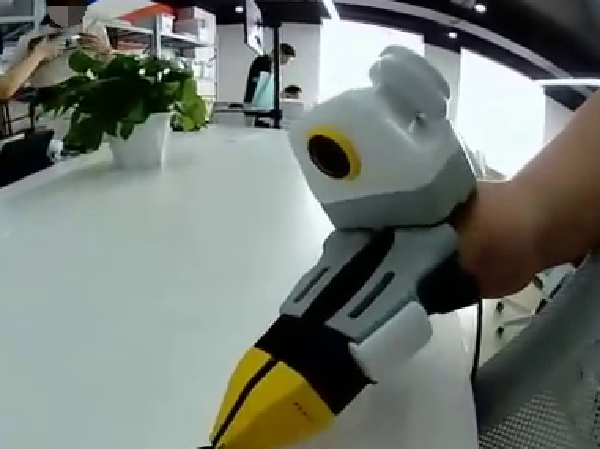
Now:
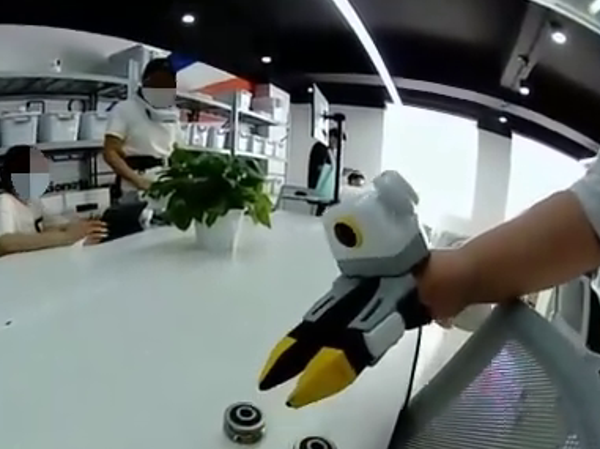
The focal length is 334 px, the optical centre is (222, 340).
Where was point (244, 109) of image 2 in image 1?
[167, 32]
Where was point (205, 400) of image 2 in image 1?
[123, 444]
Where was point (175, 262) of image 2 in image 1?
[84, 189]
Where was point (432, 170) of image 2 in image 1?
hidden
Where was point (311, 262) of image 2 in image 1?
[263, 168]
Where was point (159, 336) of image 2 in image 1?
[44, 304]
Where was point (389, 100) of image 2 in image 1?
[326, 15]
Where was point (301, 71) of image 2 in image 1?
out of view
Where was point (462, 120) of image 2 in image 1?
[406, 35]
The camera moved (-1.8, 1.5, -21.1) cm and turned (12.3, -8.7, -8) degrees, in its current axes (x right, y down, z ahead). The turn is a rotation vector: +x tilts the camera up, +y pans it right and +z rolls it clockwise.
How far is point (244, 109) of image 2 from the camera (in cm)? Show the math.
Match in image 1: (167, 32)
Lens distortion: too large to triangulate
Depth by eye ≈ 320.3 cm
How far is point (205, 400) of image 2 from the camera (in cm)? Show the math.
Match in image 1: (123, 444)
Lens distortion: too large to triangulate
Depth by eye ≈ 36.6 cm
